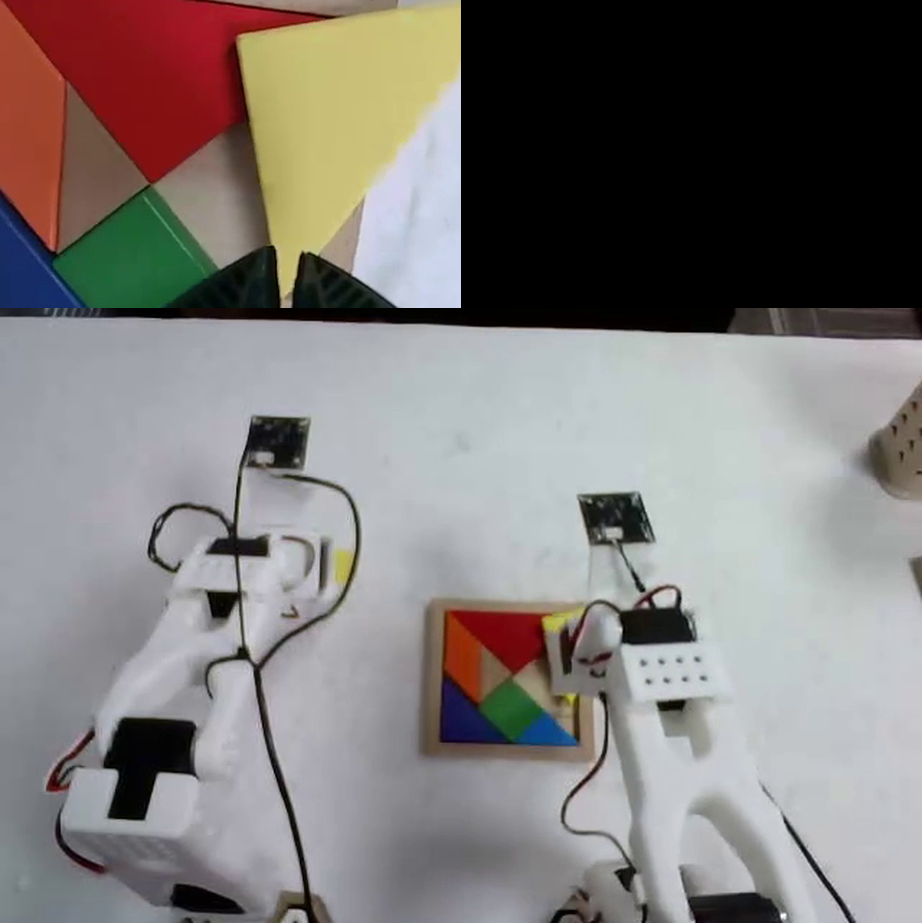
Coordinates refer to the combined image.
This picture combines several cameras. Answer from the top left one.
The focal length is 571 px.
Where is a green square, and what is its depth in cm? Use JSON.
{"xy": [136, 261], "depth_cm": 16.1}
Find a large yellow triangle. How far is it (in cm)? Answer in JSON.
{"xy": [346, 121], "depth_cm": 14.9}
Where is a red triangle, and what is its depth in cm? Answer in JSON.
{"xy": [144, 56], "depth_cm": 15.3}
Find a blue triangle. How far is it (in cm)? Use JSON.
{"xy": [9, 274], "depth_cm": 16.3}
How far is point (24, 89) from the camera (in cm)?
15.6
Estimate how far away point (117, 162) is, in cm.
15.8
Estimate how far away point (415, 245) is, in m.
0.17
